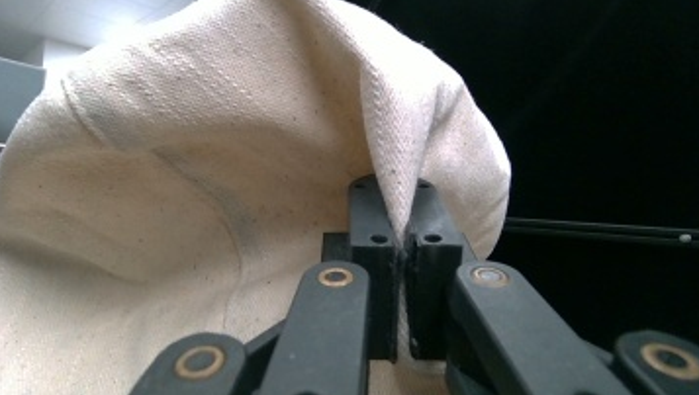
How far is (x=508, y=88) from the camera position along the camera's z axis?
120.2 centimetres

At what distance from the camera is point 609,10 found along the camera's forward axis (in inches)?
39.63

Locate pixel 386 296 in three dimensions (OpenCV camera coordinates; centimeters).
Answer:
(0.7, 1.9, 8.4)

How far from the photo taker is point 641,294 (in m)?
1.075

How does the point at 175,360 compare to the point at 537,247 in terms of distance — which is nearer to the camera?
the point at 175,360

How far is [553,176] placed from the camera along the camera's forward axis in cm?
116.5

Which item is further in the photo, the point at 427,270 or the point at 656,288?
the point at 656,288

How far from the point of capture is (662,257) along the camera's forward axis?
40.80 inches

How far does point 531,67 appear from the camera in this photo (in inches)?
45.17

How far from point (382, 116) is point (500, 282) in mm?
43

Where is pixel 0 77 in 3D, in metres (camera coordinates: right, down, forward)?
(-1.445, -0.499, 1.704)

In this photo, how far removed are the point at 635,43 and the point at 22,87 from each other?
2.220 metres

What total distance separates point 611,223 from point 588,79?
1.223 ft

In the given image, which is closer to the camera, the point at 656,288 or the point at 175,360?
the point at 175,360

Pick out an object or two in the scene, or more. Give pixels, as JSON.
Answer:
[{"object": "cloth", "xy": [224, 147]}]

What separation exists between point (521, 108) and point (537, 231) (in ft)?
1.161

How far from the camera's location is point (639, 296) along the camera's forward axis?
3.536 feet

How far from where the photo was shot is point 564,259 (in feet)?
3.904
